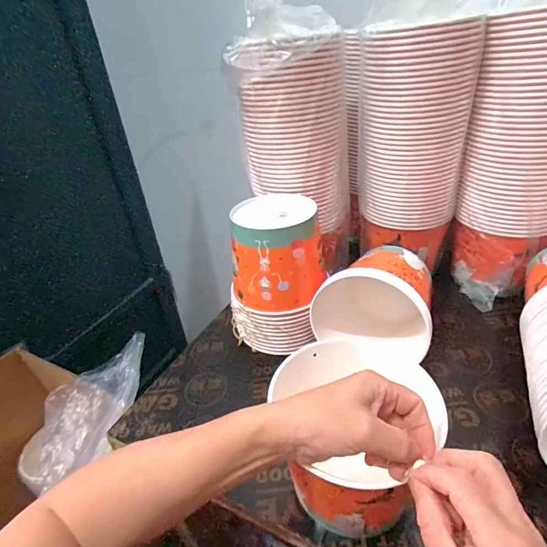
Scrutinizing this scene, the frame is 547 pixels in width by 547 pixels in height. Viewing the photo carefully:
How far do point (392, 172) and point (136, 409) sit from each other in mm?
545

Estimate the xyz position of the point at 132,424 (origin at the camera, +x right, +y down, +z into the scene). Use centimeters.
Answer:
(-19.6, 20.9, 50.7)

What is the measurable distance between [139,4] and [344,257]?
114.4cm

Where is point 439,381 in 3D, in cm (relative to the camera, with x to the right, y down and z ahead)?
(23.9, 15.5, 52.5)

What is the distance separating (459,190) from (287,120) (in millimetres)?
314

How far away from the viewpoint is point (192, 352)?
0.626 m

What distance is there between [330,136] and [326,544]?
54.4 cm

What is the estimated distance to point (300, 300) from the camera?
55.1 centimetres

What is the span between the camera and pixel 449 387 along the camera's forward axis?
0.516 metres

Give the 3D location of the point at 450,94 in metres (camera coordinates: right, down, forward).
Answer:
(0.258, -0.262, 0.533)

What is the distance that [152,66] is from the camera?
1303mm

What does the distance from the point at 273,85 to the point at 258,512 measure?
553 mm

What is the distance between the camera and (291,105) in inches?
21.57

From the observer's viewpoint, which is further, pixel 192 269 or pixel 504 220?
pixel 192 269

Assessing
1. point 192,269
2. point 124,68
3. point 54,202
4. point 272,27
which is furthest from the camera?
point 192,269

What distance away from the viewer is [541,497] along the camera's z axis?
384mm

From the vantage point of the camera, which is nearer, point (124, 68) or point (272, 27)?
point (272, 27)

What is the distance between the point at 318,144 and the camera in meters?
0.589

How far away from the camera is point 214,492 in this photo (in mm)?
298

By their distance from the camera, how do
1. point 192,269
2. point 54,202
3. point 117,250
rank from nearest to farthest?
point 54,202 < point 117,250 < point 192,269

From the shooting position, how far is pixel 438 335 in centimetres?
60.2

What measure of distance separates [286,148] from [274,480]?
0.474 metres

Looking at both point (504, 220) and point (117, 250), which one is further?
point (117, 250)
